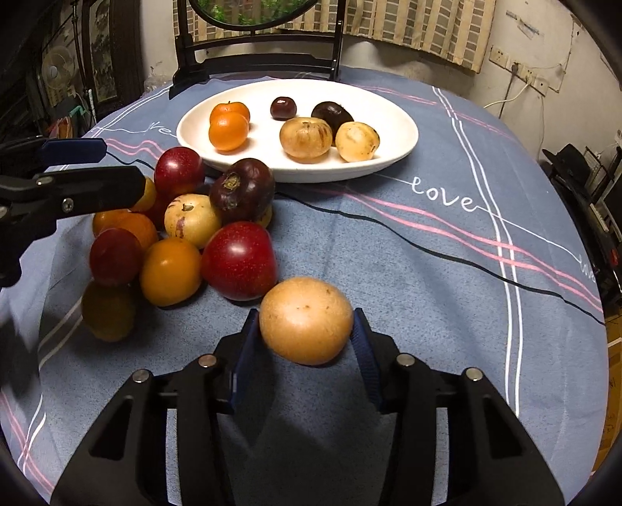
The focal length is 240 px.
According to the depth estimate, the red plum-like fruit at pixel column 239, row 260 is 0.110 m from the camera.
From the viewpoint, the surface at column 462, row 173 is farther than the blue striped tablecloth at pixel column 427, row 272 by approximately 0.068 m.
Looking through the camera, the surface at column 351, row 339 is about 0.114 m away.
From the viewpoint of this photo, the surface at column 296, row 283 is 0.112 m away.
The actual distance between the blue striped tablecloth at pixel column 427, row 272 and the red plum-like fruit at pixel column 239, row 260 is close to 0.115 m.
